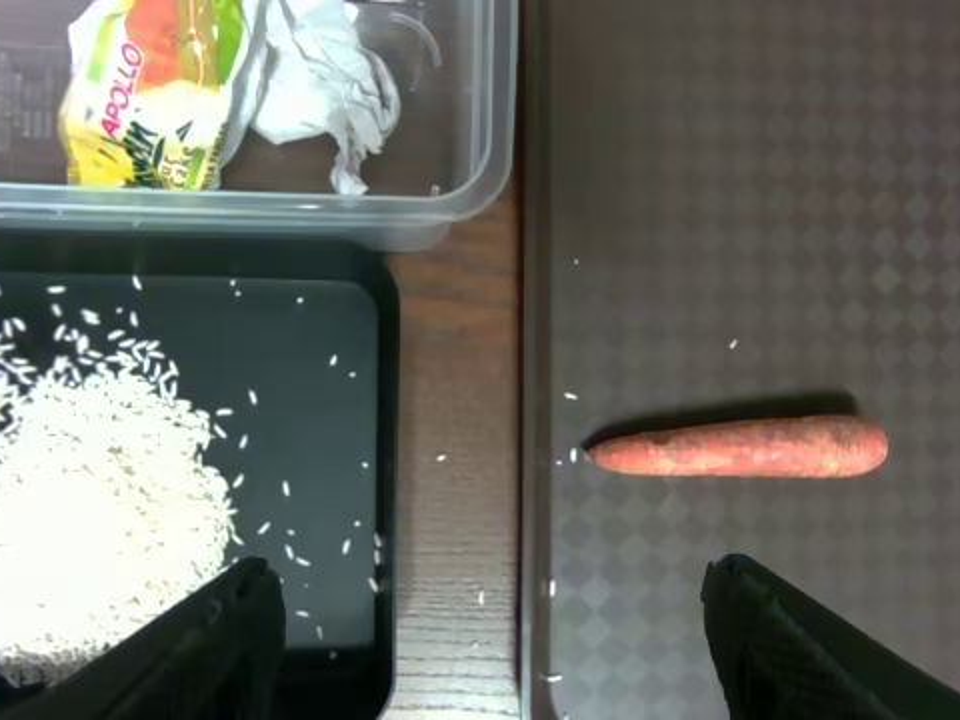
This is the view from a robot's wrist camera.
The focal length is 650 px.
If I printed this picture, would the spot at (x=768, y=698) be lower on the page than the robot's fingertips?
Yes.
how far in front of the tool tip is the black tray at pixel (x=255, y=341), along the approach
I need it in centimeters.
The black tray at pixel (x=255, y=341) is 17.7 centimeters ahead.
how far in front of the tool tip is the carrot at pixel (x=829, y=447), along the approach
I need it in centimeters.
The carrot at pixel (x=829, y=447) is 15.8 centimeters ahead.
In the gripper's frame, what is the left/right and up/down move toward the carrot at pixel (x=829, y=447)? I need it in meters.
To line the gripper up with the carrot at pixel (x=829, y=447) in its own frame, it should move 0.143 meters right and 0.080 meters down.
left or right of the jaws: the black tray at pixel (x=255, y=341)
Left, that's it.
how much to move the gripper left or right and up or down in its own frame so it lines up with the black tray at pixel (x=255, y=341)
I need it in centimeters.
The alignment correction needed for the black tray at pixel (x=255, y=341) in the gripper's own frame is 9.8 centimeters left and 4.0 centimeters down.
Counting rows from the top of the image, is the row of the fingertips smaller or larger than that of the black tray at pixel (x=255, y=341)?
The row number is larger for the fingertips.
